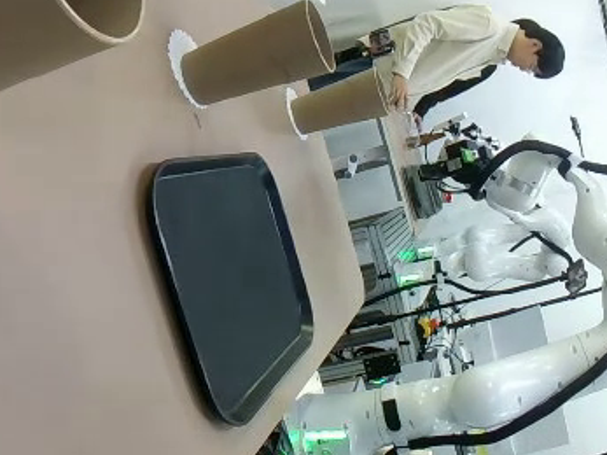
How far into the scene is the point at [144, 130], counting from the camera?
around 58.9 centimeters
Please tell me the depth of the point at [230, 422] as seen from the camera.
around 57.7 centimeters
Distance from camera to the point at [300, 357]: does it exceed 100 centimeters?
no
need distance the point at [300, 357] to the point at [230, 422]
around 26.5 centimeters
